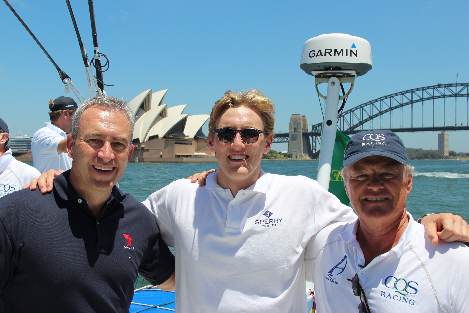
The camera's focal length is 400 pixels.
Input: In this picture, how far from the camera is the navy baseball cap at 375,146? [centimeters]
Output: 106.9 cm
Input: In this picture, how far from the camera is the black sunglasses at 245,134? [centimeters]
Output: 126.3 cm
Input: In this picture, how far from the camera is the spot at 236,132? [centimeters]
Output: 126.2 cm
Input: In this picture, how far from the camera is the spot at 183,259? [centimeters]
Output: 123.2 cm
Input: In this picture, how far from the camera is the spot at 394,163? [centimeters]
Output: 108.1 cm
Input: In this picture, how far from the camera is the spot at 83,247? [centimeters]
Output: 107.9 cm
